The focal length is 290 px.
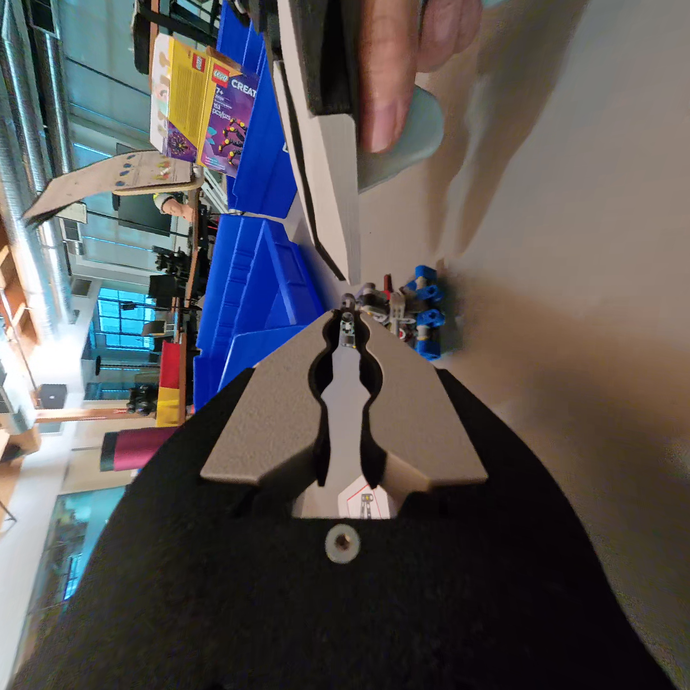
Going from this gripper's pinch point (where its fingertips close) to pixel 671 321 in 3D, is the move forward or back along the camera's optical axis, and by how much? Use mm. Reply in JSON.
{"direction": "back", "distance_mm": 50}

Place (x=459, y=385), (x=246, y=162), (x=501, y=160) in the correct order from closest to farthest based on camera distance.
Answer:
1. (x=459, y=385)
2. (x=501, y=160)
3. (x=246, y=162)

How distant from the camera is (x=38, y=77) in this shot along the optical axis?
4.29m

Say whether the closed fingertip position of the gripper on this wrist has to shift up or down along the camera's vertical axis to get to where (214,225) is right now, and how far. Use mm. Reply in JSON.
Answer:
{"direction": "up", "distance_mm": 1409}

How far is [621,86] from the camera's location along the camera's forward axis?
0.391ft

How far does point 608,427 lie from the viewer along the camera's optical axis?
4.50 inches

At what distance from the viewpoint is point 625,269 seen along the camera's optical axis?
0.374 ft

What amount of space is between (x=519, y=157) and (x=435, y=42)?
0.231 feet

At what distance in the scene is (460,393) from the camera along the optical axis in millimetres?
87

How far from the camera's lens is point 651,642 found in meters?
0.10

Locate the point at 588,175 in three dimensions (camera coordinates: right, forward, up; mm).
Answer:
(107, 127, 74)

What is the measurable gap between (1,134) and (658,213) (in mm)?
6286

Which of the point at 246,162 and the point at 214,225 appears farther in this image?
the point at 214,225

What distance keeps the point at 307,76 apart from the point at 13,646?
747.0cm

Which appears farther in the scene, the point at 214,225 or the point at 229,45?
the point at 214,225

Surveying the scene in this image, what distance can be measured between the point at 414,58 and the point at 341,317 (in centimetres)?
9.7

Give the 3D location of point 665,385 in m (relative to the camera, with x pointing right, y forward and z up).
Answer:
(0.113, 0.102, -0.014)

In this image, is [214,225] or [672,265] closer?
[672,265]

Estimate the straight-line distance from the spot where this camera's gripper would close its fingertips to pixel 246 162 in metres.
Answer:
0.42

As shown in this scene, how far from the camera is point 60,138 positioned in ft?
15.76

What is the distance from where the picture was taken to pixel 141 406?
2.08 m

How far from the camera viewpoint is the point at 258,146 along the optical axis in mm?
434

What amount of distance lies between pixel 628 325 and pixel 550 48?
14.4 centimetres

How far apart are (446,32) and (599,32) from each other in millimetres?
74

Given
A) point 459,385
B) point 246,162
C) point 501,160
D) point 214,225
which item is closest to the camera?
point 459,385

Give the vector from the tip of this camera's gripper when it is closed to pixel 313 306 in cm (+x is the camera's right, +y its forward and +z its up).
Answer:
(-3.1, 13.9, 2.5)

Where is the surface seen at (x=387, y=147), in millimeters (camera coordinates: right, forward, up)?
(16, 110, 75)
